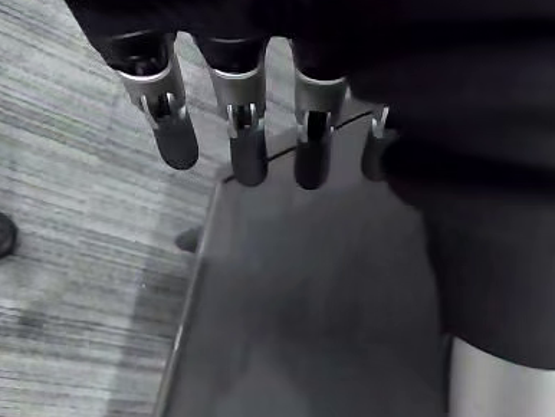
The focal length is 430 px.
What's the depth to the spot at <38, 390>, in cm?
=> 53.8 cm
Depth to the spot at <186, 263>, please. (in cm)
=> 61.4 cm
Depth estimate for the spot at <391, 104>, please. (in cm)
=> 6.1 cm
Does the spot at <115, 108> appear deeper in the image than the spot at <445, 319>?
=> yes
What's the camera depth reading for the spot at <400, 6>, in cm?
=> 5.2 cm
